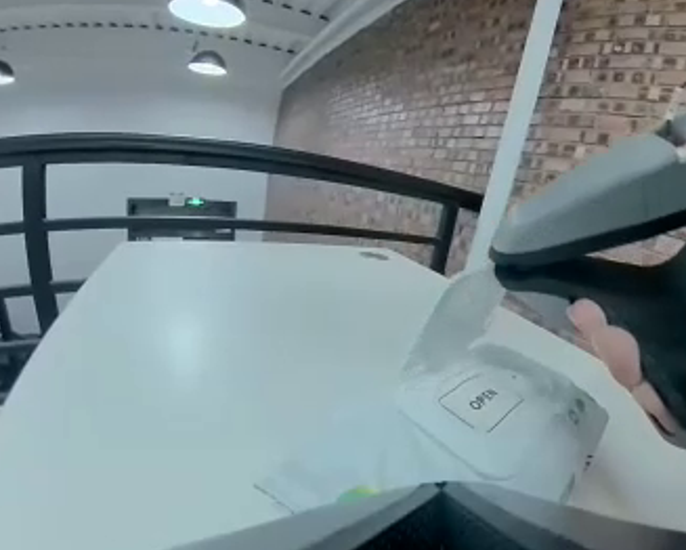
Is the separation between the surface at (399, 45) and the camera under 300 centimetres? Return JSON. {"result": true}
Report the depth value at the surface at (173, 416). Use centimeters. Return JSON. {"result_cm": 19.2}
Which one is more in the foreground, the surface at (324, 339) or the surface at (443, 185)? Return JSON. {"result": "surface at (324, 339)"}
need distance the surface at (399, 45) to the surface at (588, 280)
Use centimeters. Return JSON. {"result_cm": 270.2}
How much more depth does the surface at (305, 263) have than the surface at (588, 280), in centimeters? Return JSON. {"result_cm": 50.9}
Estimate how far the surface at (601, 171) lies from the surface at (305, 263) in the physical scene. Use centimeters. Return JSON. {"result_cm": 54.3}
